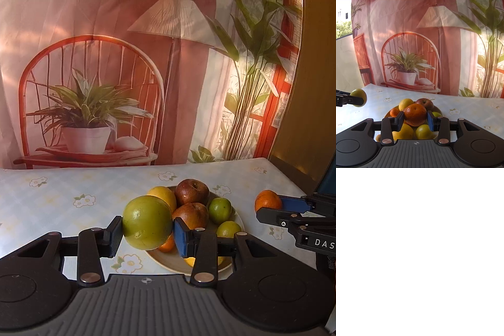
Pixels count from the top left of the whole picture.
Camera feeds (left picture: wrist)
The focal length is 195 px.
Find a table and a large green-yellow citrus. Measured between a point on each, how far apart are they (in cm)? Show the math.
Table: at (22, 207), depth ≈ 32.7 cm
Large green-yellow citrus: at (147, 222), depth ≈ 12.5 cm
Offset across the image ≈ 25.4 cm
Depth offset = 32.7 − 12.5 = 20.2 cm
Total distance = √(offset across the image² + depth offset²) = √(25.4² + 20.2²) = 32.5 cm
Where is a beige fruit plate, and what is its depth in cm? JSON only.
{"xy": [171, 261], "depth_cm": 26.4}
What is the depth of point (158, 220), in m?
0.127
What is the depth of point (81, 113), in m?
0.451
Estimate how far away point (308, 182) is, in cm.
62.2
